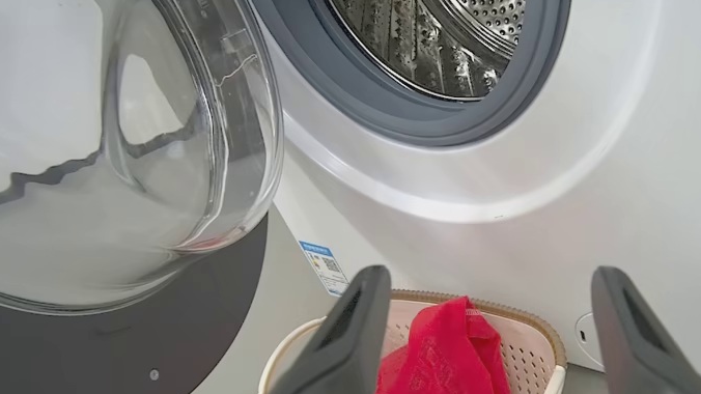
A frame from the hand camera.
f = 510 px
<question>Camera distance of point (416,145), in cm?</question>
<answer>Close to 51.2 centimeters.</answer>
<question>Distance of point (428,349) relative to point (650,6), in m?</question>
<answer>roughly 0.322 meters</answer>
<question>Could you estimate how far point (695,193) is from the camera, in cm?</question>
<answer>About 31.6 centimeters from the camera.</answer>
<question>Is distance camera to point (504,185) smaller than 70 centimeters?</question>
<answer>yes</answer>
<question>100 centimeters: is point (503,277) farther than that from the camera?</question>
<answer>no</answer>
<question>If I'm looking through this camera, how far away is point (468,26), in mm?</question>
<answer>Somewhere near 702 millimeters.</answer>
